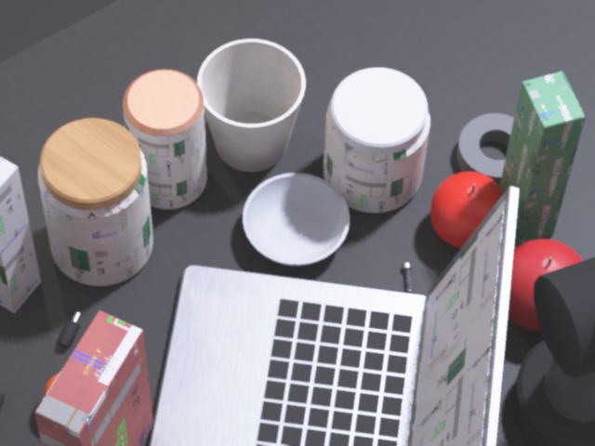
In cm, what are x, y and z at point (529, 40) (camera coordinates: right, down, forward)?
(21.3, -16.8, 169.7)

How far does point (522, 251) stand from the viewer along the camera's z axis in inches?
59.37

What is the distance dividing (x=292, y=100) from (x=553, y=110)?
25.8cm

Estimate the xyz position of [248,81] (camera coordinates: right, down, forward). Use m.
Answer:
(-0.043, -0.124, 1.615)

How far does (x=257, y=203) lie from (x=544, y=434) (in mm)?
318

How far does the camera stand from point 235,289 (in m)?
1.542

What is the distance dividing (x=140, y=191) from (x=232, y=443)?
0.699ft

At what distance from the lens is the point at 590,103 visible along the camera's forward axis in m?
1.662

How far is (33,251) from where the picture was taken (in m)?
1.510

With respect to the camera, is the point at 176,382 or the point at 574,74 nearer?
the point at 176,382

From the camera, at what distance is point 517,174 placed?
1526 mm

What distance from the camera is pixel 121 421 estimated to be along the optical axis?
139.4 centimetres

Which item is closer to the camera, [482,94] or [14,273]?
[14,273]

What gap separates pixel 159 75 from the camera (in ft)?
4.982

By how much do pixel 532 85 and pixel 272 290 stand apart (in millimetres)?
278

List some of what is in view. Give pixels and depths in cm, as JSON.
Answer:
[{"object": "box", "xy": [542, 152], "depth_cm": 146.2}]

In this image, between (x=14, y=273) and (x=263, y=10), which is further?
(x=263, y=10)

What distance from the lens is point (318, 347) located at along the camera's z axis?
59.68 inches
